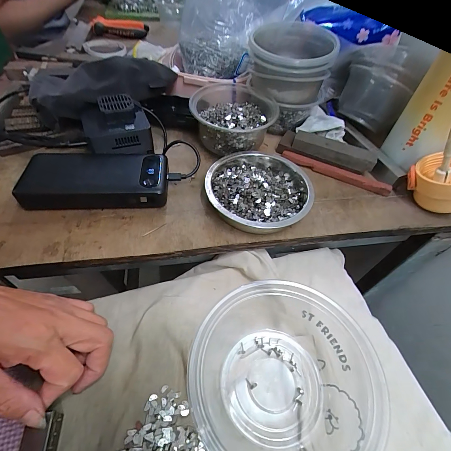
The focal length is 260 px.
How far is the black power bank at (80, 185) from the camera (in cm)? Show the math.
Endpoints: (16, 182), (168, 182)
True size ≈ 17.8 cm
Apparent size = 168 - 16 = 152 px
Depth = focal length · true size / apparent size = 260 · 17.8 / 152 = 30.4 cm
